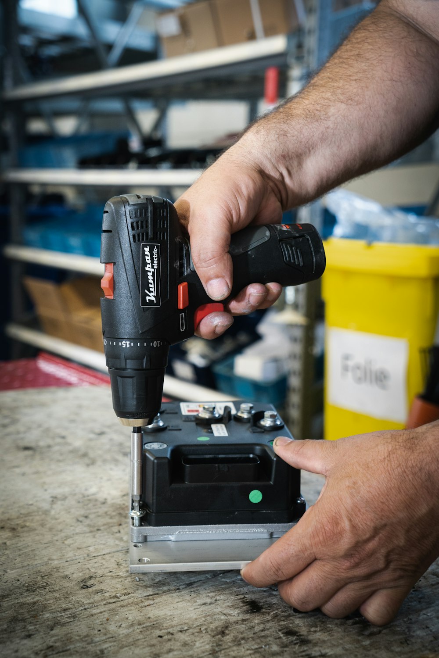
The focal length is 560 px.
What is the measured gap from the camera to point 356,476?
1.80 ft

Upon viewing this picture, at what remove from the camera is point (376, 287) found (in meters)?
1.59

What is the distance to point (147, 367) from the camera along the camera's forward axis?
0.64 meters

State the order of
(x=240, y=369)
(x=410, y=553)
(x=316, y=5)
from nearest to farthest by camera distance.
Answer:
(x=410, y=553) → (x=316, y=5) → (x=240, y=369)

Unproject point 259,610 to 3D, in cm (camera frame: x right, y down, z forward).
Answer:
(4, 30, 59)

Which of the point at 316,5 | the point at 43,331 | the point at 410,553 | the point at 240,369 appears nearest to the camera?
the point at 410,553

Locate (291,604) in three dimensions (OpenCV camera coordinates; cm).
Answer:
(7, 29, 58)

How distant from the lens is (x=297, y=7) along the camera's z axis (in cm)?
194

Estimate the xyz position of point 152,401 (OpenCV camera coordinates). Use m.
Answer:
(-0.08, 0.08, 0.64)

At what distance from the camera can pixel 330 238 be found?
169 centimetres

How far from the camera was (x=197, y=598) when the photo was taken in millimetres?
604

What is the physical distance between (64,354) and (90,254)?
1.80 ft

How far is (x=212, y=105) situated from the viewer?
3.60 metres

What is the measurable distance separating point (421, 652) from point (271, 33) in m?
1.95

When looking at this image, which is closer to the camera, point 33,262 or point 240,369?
point 240,369

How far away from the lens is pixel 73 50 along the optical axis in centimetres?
353

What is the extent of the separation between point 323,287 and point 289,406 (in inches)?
17.4

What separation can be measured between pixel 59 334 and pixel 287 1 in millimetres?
1852

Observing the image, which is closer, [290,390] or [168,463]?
[168,463]

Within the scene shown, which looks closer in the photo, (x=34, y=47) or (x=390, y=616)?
(x=390, y=616)

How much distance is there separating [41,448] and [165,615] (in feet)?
1.73

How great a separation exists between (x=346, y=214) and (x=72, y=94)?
1.68 meters

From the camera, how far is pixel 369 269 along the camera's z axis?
5.14ft
